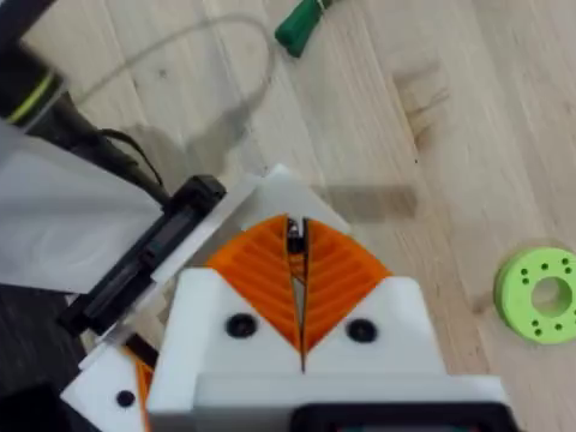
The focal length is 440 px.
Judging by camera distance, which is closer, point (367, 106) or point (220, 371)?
point (220, 371)

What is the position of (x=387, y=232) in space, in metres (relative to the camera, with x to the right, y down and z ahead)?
(0.094, 0.015, 0.414)

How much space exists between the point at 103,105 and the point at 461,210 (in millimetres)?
349

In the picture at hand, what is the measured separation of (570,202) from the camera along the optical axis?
0.414m

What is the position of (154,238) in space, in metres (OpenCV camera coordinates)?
(-0.065, 0.011, 0.214)

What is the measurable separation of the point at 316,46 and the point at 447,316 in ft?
0.930

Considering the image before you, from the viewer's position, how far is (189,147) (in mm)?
411

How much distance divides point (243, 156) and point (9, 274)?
0.856 ft

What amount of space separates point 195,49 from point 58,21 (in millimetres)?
129

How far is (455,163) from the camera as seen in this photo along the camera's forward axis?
1.350ft

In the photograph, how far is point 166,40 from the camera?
40.6cm

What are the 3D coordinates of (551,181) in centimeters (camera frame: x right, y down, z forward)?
(25.0, -3.3, 41.3)

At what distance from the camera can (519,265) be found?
0.396 meters

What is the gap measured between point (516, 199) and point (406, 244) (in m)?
0.113

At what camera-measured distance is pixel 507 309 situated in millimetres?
398

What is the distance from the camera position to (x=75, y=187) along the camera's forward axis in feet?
0.558

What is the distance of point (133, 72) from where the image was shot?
408 mm

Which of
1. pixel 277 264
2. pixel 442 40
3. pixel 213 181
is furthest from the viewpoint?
pixel 442 40

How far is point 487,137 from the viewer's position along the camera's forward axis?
0.410 meters

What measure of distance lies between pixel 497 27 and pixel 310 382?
0.418m

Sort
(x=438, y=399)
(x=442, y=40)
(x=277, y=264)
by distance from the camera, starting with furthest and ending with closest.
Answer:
(x=442, y=40) > (x=277, y=264) > (x=438, y=399)

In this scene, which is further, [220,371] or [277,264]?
[277,264]

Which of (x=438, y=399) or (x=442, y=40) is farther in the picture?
(x=442, y=40)
